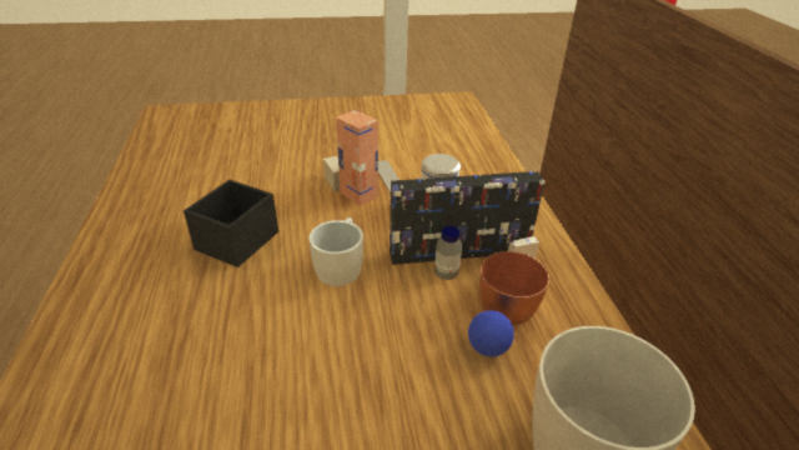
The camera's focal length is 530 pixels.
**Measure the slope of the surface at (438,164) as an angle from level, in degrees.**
about 1°

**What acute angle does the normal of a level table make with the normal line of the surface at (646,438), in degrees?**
about 80°

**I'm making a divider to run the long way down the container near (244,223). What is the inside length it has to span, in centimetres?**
about 10.4 cm

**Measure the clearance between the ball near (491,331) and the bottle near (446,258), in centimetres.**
about 12.4 cm

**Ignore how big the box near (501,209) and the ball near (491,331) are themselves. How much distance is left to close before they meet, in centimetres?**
about 17.3 cm

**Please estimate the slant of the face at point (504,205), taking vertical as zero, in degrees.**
about 0°

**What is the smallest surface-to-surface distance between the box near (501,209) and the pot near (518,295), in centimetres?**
about 7.0 cm

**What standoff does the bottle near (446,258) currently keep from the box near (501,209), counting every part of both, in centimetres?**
about 0.8 cm

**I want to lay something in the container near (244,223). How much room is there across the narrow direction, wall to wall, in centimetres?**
about 9.0 cm

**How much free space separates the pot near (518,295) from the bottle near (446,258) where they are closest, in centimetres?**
about 5.0 cm

